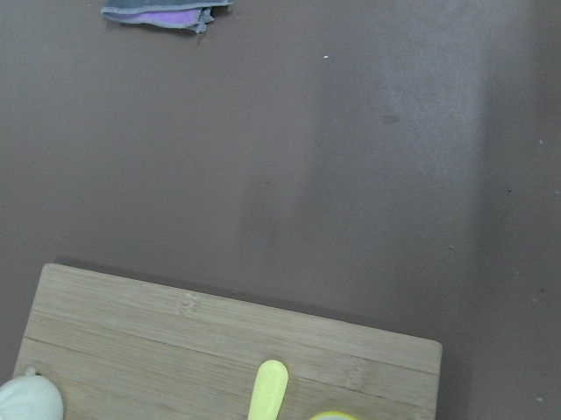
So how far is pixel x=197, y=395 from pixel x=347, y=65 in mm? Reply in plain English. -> The 3D distance between pixel x=197, y=395 and pixel x=347, y=65 comes to 292 mm.
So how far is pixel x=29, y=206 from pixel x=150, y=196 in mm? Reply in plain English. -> The 3D distance between pixel x=29, y=206 and pixel x=150, y=196 comes to 130 mm.
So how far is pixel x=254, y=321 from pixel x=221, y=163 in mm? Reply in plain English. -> The 3D distance between pixel x=254, y=321 and pixel x=221, y=163 comes to 140 mm.
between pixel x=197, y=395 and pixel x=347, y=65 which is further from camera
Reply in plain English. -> In this photo, of pixel x=197, y=395 and pixel x=347, y=65, the more distant one is pixel x=347, y=65.
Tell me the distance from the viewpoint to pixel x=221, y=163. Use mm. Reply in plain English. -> The distance between the camera and pixel x=221, y=163 comes out to 357 mm.
